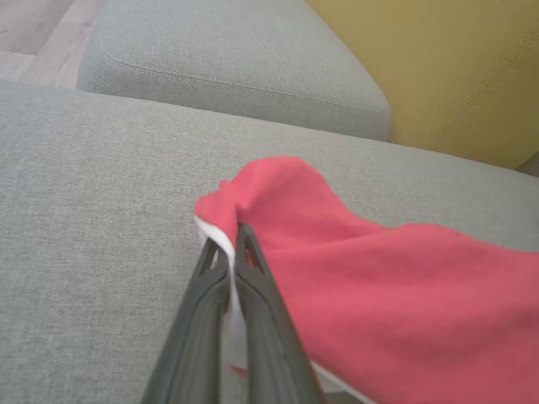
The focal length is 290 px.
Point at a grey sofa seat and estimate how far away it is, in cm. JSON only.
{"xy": [221, 48], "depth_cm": 44.1}
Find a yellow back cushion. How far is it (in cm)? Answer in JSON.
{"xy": [479, 54], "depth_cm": 43.5}
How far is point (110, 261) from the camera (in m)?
0.156
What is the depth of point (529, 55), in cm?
39.4
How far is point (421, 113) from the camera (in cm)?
53.4
